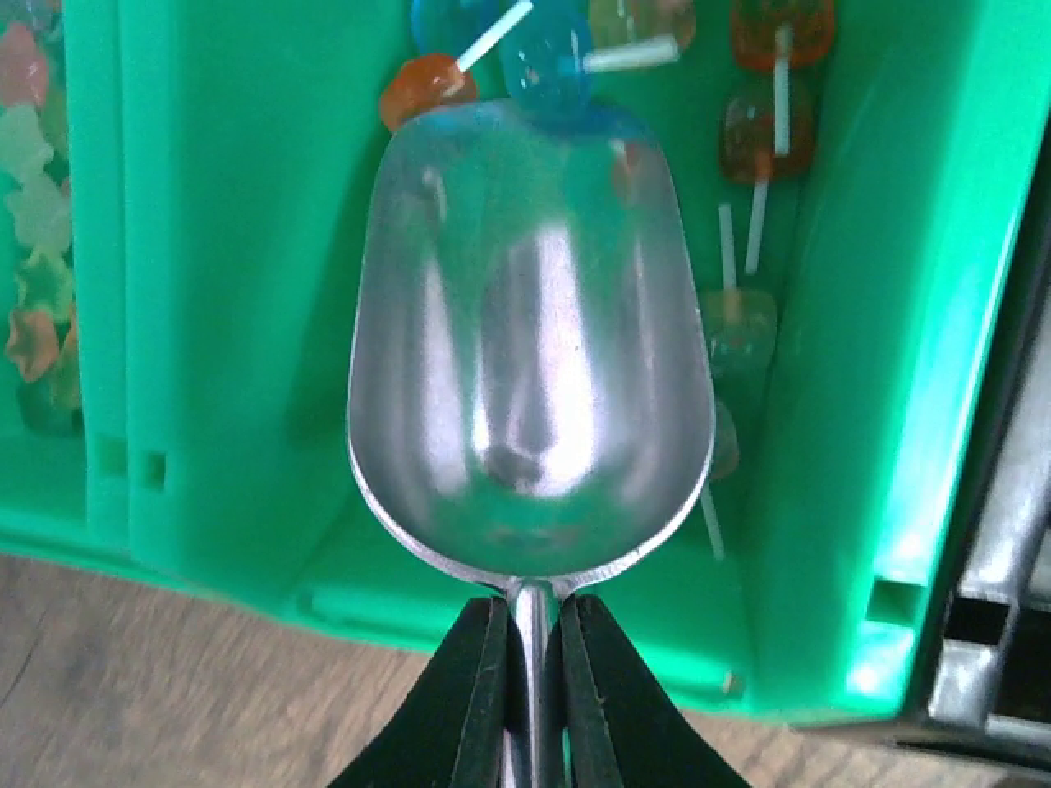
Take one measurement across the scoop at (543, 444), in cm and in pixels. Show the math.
Actual span ≈ 5.4 cm
Edges: (348, 444), (711, 444)
Apparent span = 711 - 348 = 363 px
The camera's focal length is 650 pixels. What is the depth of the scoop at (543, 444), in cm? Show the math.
Depth = focal length × actual span / apparent span = 650 × 5.4 / 363 = 9.7 cm
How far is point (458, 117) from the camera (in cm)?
12.2
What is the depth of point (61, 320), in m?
0.187
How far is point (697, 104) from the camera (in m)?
0.144
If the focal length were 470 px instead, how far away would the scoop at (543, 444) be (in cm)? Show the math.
Depth = focal length × actual span / apparent span = 470 × 5.4 / 363 = 7.0 cm
